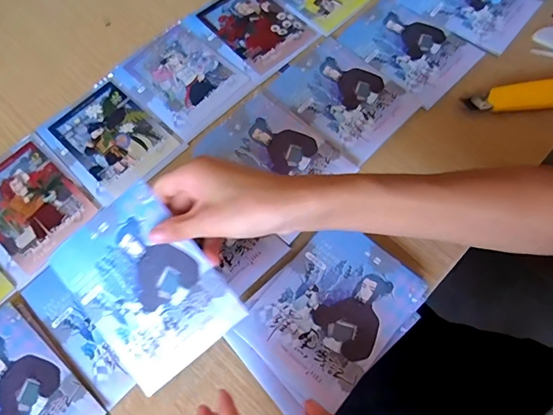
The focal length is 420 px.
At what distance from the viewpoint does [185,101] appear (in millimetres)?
479

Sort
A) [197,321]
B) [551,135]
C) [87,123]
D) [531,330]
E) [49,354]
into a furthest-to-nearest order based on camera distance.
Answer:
[531,330], [87,123], [551,135], [49,354], [197,321]

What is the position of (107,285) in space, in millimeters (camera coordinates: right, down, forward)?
(-139, 64, 354)

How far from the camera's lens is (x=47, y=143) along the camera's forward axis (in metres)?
0.47

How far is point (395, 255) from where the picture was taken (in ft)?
1.31

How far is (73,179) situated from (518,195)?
1.376ft

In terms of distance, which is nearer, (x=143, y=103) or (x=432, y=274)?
(x=432, y=274)

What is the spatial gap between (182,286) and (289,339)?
10.3cm

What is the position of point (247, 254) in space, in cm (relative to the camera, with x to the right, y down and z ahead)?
(-2.8, 4.6, 41.0)

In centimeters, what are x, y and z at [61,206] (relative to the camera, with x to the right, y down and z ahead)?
(-22.0, -0.1, 44.1)

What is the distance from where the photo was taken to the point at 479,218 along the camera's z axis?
31.6 cm

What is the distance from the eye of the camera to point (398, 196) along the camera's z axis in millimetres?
306

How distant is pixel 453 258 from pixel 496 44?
0.868 feet

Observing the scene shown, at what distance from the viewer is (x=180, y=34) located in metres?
0.52

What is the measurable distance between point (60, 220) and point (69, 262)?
9.8 cm

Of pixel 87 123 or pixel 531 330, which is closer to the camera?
pixel 87 123

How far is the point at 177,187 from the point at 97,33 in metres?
0.31

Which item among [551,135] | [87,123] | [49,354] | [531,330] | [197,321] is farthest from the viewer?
[531,330]

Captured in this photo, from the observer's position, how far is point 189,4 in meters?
0.54

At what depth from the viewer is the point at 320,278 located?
385mm

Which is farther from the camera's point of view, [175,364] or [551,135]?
[551,135]

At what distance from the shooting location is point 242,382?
37.4cm

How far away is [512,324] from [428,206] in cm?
88.7
